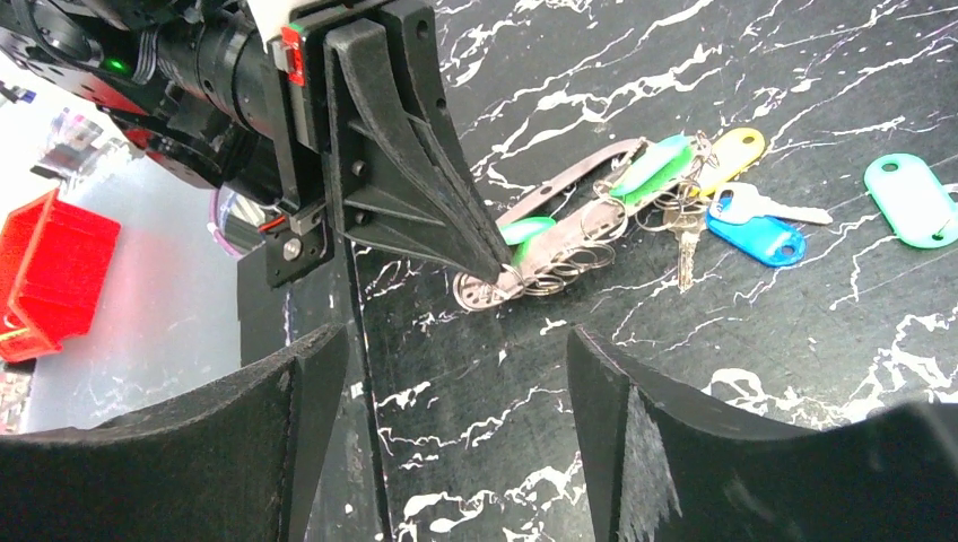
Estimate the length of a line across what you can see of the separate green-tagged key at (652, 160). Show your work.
Real size ≈ 4.8 cm
Edge pixels: (610, 194), (685, 136)
Size in the image = √((685 - 610)² + (194 - 136)²) = 95 px
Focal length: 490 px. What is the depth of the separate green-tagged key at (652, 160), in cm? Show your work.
Distance from the camera = focal length × real size / size in the image = 490 × 4.8 / 95 = 24.8 cm
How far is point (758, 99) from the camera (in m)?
0.266
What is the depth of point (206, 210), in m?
0.524
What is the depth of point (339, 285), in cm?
38.5
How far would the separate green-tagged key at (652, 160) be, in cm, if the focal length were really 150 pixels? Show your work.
Distance from the camera = focal length × real size / size in the image = 150 × 4.8 / 95 = 7.6 cm
